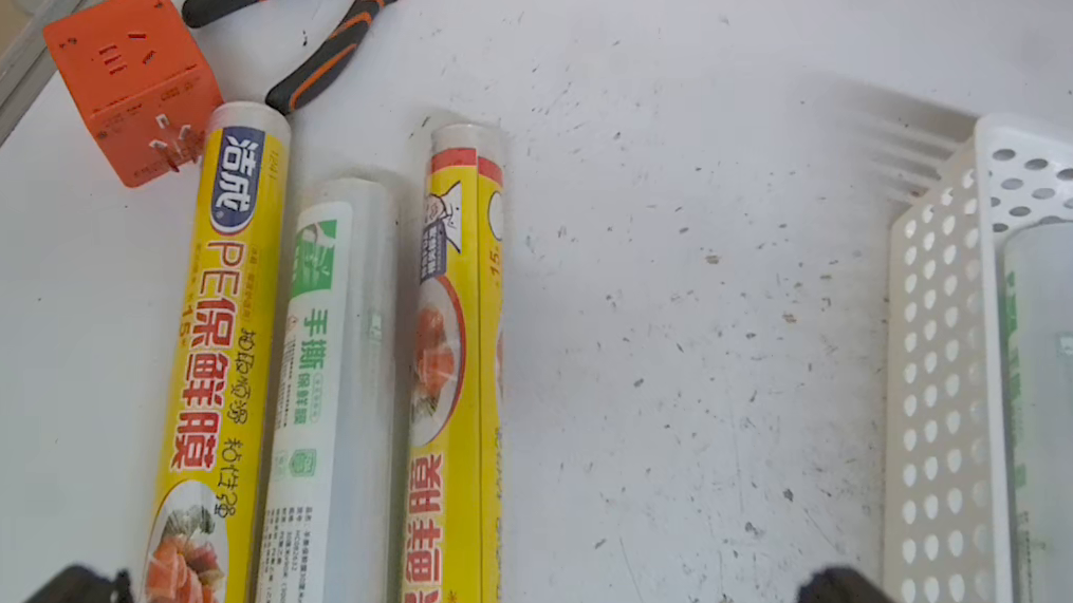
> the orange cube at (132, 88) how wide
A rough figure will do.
roughly 58mm
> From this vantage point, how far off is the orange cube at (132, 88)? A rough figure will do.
roughly 322mm
